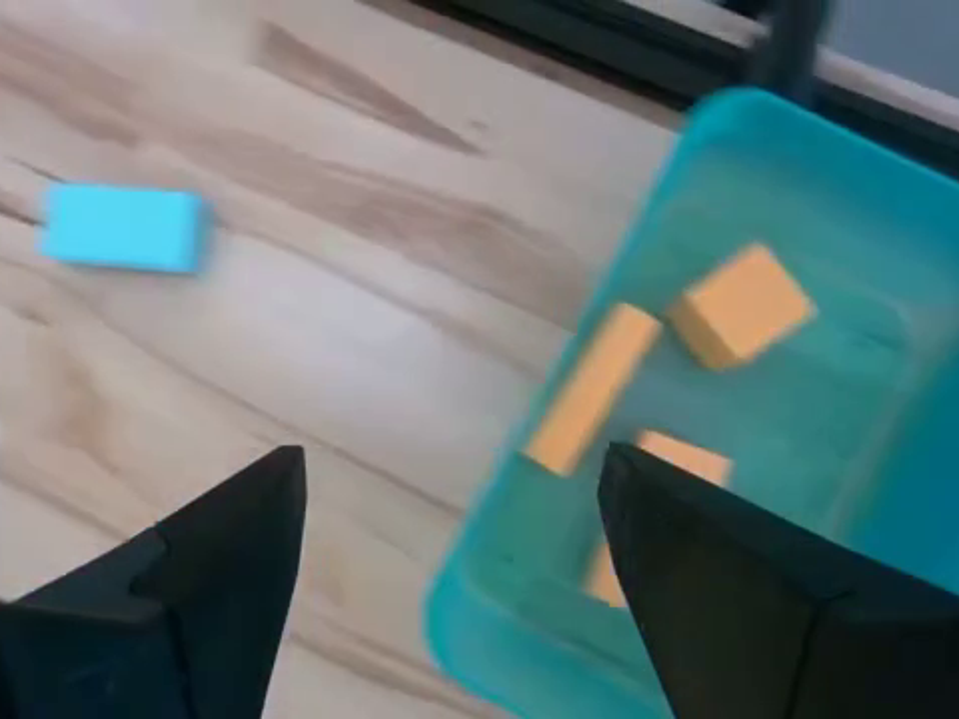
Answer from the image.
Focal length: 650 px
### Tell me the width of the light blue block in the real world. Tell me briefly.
Looks like 3 cm.

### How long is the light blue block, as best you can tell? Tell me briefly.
Best guess, 7 cm.

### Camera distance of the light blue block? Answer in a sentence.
I'd estimate 25 cm.

